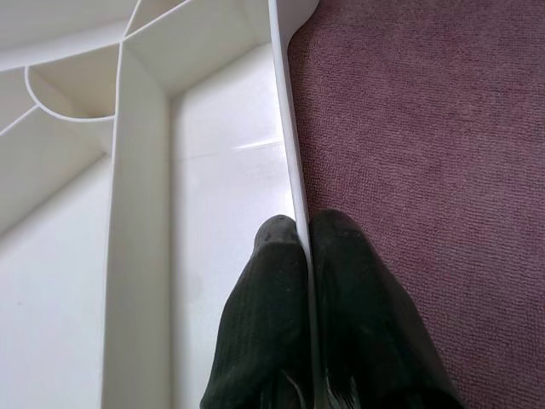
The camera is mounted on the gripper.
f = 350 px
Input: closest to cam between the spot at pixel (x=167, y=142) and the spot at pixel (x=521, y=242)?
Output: The spot at pixel (x=521, y=242)
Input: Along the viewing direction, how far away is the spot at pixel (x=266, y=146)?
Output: 148 millimeters
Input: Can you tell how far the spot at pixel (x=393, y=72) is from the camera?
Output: 145 millimeters
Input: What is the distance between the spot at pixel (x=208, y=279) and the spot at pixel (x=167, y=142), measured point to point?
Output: 70 millimeters
